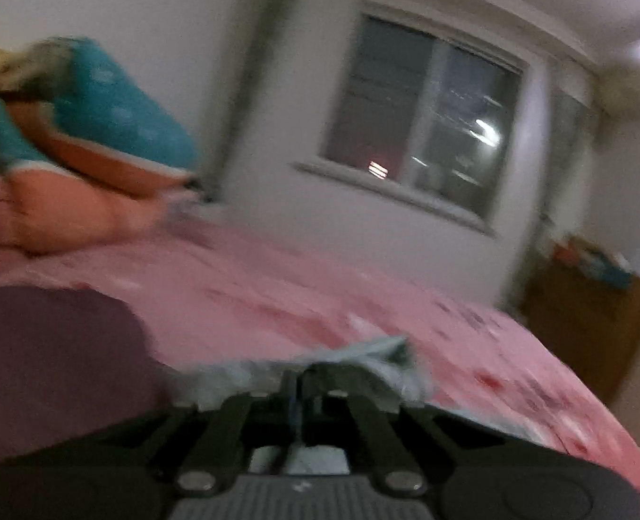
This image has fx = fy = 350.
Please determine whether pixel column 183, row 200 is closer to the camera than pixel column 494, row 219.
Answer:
Yes
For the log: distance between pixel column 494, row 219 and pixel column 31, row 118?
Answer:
2.40 m
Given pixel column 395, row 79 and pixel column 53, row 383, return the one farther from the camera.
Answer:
Pixel column 395, row 79
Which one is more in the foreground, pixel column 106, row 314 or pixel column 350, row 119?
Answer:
Pixel column 106, row 314
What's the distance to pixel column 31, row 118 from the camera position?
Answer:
0.45 m
